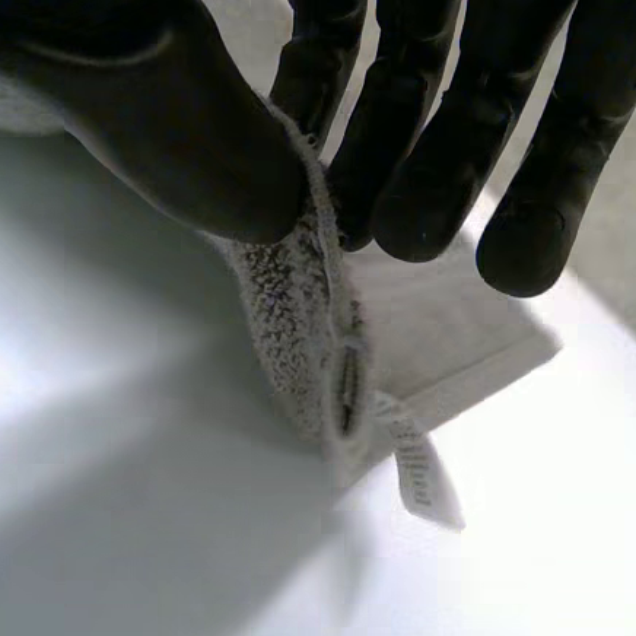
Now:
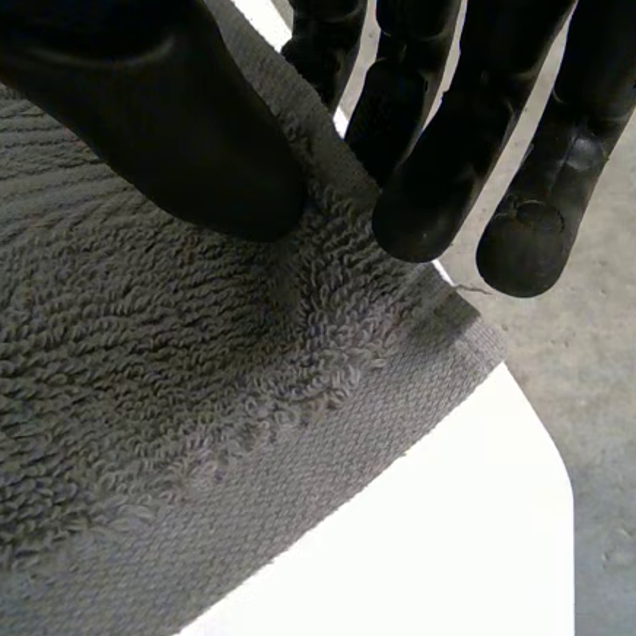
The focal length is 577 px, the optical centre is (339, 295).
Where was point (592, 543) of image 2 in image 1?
out of view
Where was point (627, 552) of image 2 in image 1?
out of view
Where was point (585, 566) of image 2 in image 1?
out of view
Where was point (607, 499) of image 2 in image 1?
out of view
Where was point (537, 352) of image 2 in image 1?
out of view
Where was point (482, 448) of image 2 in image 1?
out of view
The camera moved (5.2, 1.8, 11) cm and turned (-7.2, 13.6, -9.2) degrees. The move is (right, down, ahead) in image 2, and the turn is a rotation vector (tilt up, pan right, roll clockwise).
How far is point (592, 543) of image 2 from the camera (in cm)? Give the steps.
Same point in image 1: out of view, so can't triangulate
Depth ≈ 57.8 cm
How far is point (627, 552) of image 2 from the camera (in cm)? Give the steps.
Same point in image 1: out of view, so can't triangulate
Depth ≈ 56.8 cm
